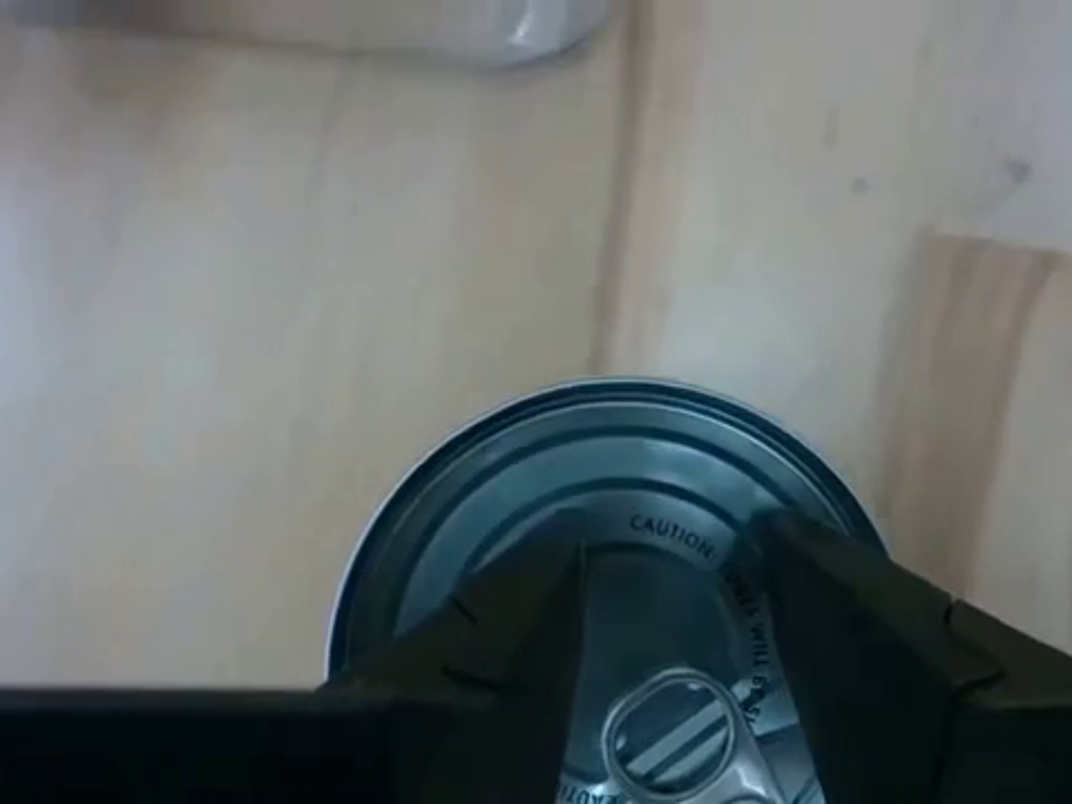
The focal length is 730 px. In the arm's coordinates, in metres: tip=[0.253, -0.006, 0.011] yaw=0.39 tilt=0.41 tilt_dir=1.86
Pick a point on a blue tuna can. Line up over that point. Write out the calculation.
Blue tuna can: at (606, 557)
Going straight down, the gripper lands at: (677, 531)
Gap right in the picture ≈ -0.011 m
Gap up in the picture ≈ -0.004 m
Picture right, in the arm's axes = (cos(yaw), sin(yaw)) = (cos(0.39), sin(0.39)) = (0.925, 0.380)
Picture up, in the arm's axes = (-sin(yaw), cos(yaw)) = (-0.380, 0.925)
Move = gap right × picture right + gap up × picture up = -0.011 × (0.925, 0.380) + (-0.004) × (-0.380, 0.925) = (-0.009, -0.008) m
Goal = tip + move = (0.253, -0.006) + (-0.009, -0.008) = (0.244, -0.014) m
Distance to move = √((-0.009)² + (-0.008)²) = 0.012 m
Lined up before moving (within 0.02 m)? 0.012 < 0.02, so yes
